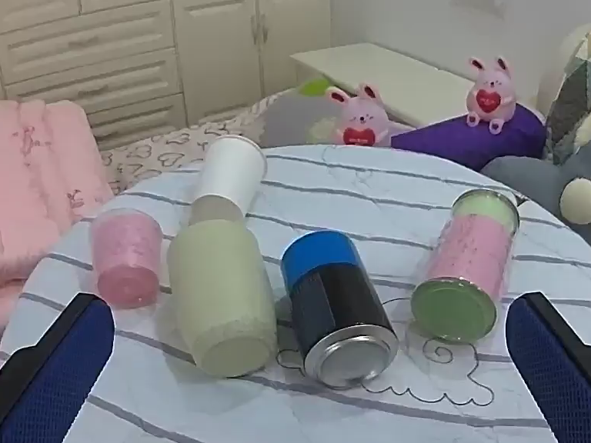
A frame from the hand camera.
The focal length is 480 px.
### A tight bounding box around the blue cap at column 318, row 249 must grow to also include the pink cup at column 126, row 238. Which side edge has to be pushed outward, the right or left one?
left

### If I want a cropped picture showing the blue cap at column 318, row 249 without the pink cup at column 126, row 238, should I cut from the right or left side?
left

